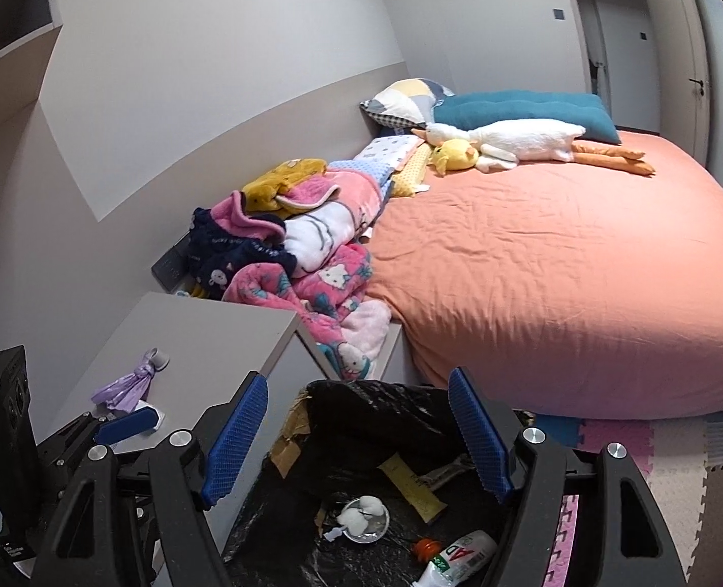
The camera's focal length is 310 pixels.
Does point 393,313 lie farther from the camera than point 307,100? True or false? False
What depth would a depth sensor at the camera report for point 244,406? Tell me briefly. Point 244,406 has a depth from the camera of 9.6 cm.
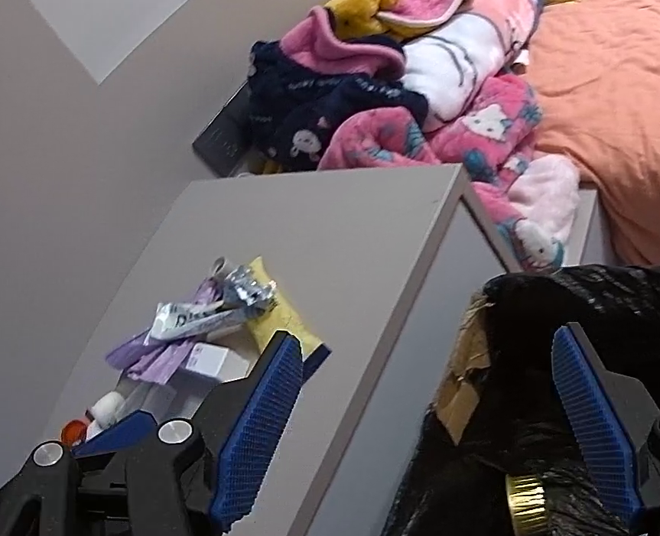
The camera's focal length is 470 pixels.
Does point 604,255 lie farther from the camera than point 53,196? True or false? True
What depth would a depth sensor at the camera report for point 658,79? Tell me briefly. Point 658,79 has a depth from the camera of 61.5 cm.
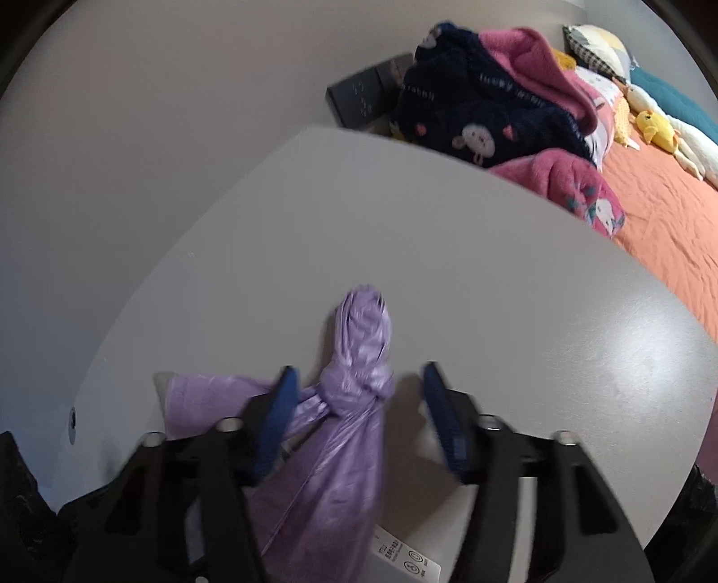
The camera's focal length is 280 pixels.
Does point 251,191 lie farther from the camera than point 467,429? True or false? True
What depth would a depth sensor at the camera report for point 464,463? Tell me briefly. Point 464,463 has a depth from the camera of 6.5 cm.
